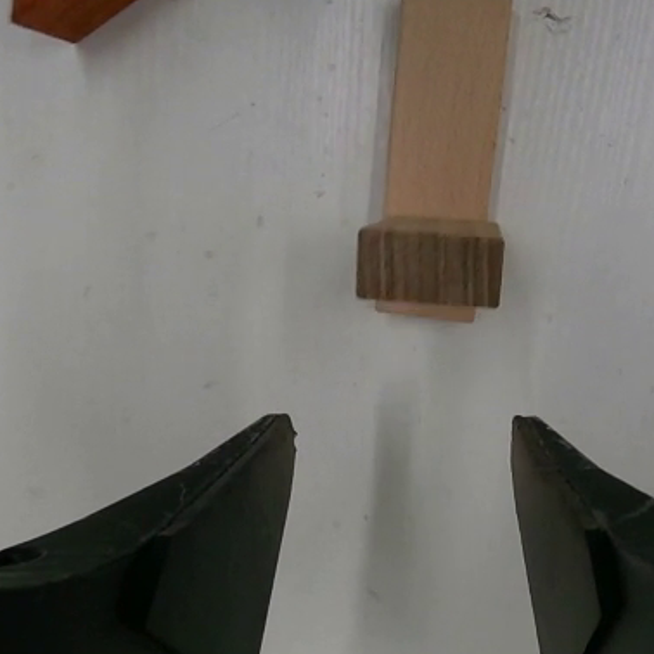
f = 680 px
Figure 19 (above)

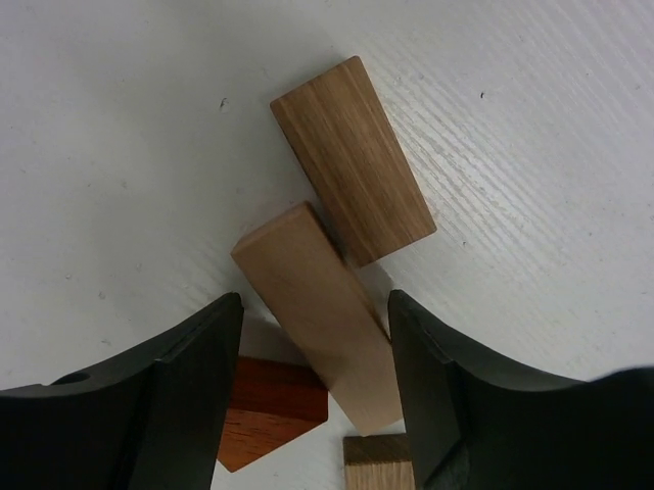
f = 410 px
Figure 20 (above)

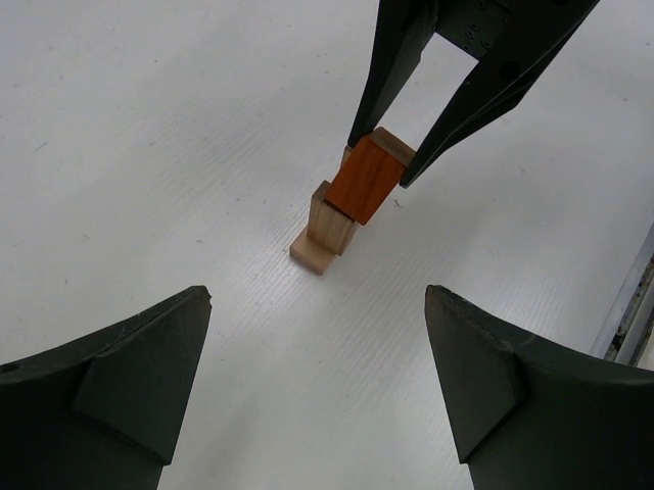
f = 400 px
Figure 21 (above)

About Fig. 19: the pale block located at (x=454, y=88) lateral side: right
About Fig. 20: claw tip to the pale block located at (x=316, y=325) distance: 0.4 inches
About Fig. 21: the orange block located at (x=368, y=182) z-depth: 8.5 inches
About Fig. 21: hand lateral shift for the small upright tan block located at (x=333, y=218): right: 0.3 inches
